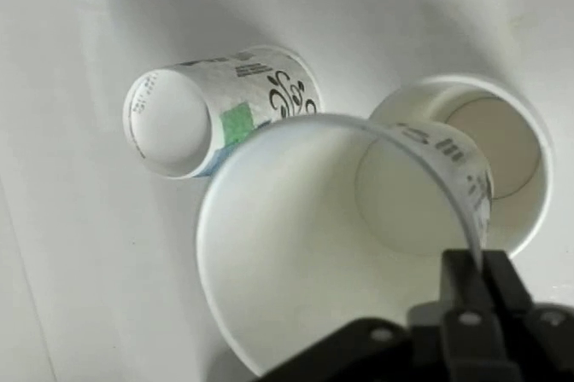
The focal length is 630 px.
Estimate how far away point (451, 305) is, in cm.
14.5
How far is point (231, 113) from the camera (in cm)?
34.2
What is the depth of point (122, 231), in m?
0.515
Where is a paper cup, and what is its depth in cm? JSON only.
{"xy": [201, 102], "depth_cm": 33.3}
